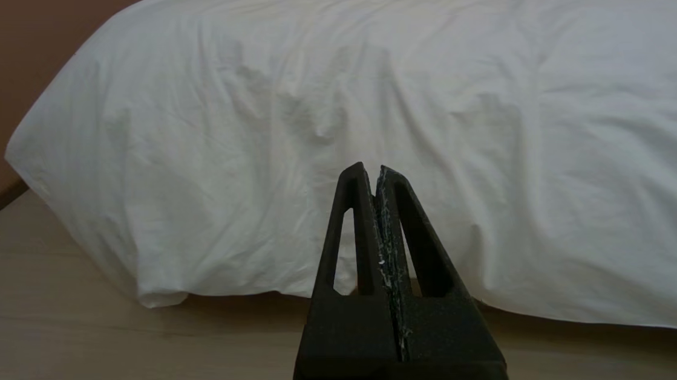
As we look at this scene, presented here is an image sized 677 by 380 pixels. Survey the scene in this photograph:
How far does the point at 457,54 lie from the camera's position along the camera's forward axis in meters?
0.506

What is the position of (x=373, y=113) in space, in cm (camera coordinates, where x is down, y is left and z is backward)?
(-10.0, -4.6, -51.3)

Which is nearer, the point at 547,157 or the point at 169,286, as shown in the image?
the point at 547,157

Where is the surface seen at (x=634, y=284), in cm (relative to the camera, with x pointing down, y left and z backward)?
(12.8, -40.0, -51.3)

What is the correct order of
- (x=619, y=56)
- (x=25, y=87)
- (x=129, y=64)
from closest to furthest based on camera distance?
(x=619, y=56) < (x=129, y=64) < (x=25, y=87)

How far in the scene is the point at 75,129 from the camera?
25.50 inches

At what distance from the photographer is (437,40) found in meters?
0.521

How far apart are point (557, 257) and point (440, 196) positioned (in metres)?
0.178

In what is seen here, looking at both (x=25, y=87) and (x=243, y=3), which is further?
(x=25, y=87)

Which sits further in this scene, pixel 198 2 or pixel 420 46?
pixel 198 2

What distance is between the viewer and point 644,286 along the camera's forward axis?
514 millimetres

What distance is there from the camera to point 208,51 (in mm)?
574

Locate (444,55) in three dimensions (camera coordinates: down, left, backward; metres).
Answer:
(-0.176, -0.139, -0.507)

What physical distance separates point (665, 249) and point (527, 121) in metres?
0.250

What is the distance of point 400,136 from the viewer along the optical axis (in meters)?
0.503

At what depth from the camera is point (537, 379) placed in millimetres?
723

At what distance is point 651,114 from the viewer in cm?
46.7

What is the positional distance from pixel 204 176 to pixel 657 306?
26.42 inches

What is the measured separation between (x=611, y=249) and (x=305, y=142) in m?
0.433

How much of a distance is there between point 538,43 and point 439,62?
0.434ft

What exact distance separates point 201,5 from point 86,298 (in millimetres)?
751

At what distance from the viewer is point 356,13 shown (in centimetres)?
57.5

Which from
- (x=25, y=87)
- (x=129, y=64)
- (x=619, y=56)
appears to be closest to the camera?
(x=619, y=56)
